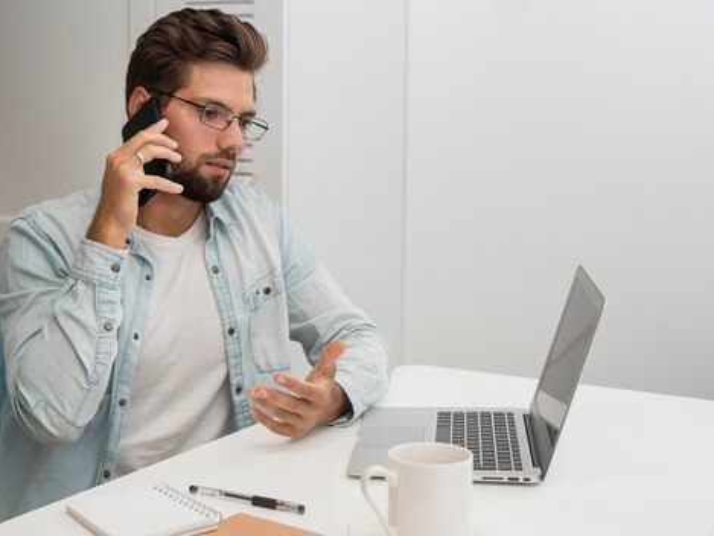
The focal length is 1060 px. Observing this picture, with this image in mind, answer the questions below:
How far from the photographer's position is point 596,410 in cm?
171

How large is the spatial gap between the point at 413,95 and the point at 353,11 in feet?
0.91

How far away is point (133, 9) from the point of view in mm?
3159

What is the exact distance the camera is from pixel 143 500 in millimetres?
1201

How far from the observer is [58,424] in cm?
151

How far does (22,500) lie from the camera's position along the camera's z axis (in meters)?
1.58

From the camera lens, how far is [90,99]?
3329mm

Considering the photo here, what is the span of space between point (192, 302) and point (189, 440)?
23 cm

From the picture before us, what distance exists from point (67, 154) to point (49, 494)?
1985mm

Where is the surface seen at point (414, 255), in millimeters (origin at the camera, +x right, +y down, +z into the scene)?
(161, -36, 2968)

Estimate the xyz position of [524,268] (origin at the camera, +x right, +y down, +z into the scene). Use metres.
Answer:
(0.44, 0.00, 2.84)

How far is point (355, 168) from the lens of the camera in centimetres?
297

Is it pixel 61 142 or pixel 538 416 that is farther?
pixel 61 142

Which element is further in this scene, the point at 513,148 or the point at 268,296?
the point at 513,148

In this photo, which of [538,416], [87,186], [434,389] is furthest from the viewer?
[87,186]

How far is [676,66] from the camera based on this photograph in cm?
261

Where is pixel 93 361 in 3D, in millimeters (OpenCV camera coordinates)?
(-382, 136, 1533)

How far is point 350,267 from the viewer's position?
3006 mm

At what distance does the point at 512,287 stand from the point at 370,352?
3.82ft

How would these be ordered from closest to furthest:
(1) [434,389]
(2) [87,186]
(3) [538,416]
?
(3) [538,416] → (1) [434,389] → (2) [87,186]

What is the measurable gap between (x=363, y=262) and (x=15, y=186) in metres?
1.28

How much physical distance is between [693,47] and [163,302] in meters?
1.52

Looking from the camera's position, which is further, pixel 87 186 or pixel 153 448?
pixel 87 186
